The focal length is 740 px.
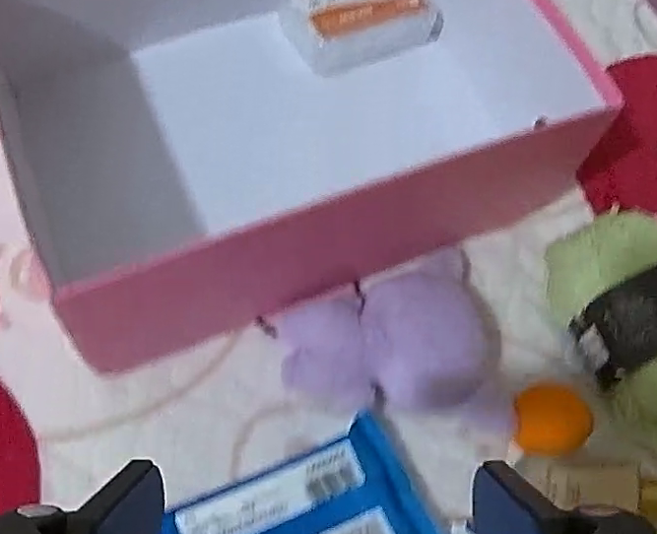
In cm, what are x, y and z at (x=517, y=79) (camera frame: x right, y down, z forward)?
(11.3, -11.3, 42.2)

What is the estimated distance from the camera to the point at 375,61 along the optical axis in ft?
1.525

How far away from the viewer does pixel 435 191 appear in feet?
1.099

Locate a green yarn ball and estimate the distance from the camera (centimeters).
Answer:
[639, 317], 34.1 centimeters

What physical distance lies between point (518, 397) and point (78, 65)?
328mm

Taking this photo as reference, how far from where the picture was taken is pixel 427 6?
0.453 m

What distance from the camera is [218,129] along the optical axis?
1.416ft

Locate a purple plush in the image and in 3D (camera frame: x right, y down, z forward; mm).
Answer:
(393, 342), at (31, 36, 352)

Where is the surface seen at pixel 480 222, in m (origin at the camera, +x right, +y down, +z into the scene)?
(0.083, -0.025, 0.400)

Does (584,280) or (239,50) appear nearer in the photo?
(584,280)

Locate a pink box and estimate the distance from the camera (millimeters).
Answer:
[334, 258], 352 millimeters

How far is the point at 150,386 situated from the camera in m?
0.365

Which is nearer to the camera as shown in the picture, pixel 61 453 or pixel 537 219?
pixel 61 453

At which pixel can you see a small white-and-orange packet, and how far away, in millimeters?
(361,9), 444 millimeters

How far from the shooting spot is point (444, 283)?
0.372 metres

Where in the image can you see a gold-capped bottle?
(620, 490)

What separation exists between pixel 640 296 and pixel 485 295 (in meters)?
0.092

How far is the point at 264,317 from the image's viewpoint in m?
0.382

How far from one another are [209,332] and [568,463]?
7.57 inches

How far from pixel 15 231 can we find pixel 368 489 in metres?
0.240

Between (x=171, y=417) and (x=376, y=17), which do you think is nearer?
(x=171, y=417)

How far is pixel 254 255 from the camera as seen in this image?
30.7 centimetres
